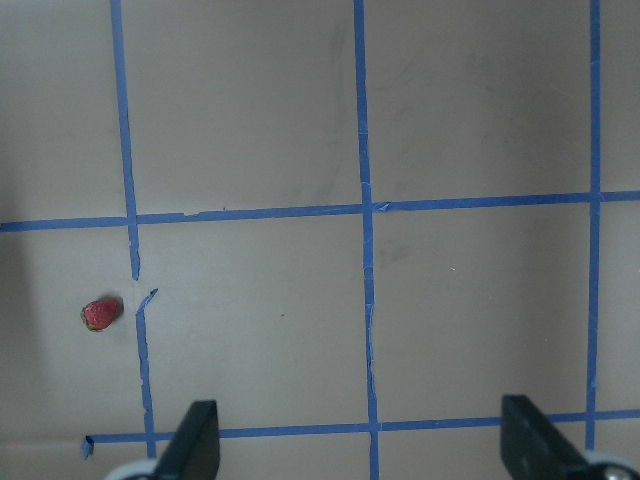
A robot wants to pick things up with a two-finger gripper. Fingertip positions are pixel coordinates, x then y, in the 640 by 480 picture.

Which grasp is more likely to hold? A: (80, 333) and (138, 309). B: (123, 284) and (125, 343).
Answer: A

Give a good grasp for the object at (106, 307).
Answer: [[90, 292], [116, 334]]

